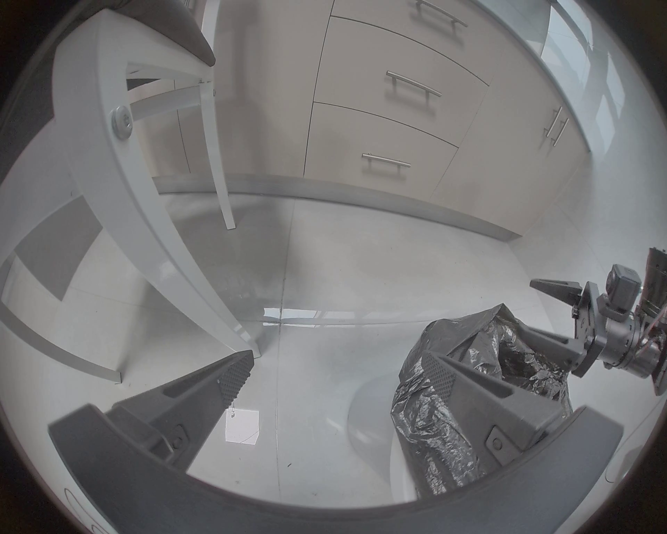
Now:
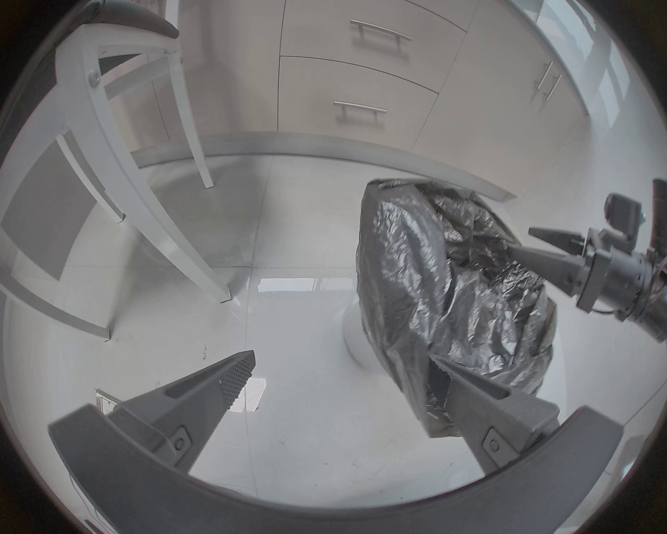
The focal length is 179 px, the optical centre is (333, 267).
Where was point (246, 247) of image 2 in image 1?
[273, 300]
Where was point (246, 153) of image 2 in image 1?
[267, 194]
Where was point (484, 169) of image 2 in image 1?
[494, 215]
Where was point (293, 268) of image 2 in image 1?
[322, 325]
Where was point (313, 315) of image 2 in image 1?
[342, 374]
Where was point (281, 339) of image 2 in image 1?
[311, 398]
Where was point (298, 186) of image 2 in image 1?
[321, 235]
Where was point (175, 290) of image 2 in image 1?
[197, 341]
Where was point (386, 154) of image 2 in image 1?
[403, 203]
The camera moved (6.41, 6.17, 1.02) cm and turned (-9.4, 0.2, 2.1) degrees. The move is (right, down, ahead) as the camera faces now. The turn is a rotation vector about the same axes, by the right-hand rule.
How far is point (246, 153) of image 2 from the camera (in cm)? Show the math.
In image 1: (267, 194)
Lens distortion: too large to triangulate
Depth ≈ 56.1 cm
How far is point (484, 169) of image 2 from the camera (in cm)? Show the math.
In image 1: (494, 215)
Lens distortion: too large to triangulate
Depth ≈ 57.2 cm
